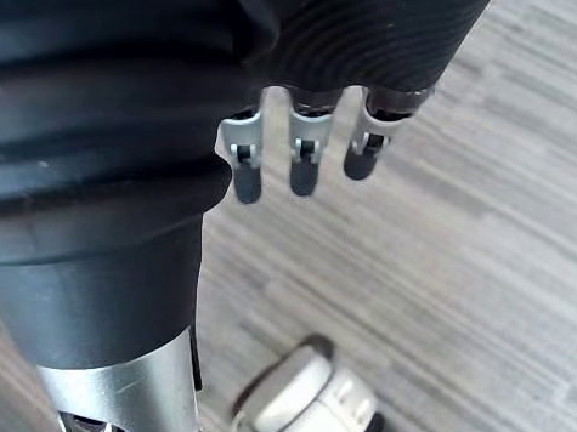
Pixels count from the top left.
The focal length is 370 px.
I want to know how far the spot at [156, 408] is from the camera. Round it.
Approximately 0.08 metres.
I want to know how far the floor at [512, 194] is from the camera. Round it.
Approximately 0.64 metres.
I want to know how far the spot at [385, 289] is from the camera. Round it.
Approximately 0.59 metres.
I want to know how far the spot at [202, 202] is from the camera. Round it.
Approximately 0.06 metres.
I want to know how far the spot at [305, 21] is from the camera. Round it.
Approximately 0.07 metres.
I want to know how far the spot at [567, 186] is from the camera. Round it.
Approximately 0.65 metres.
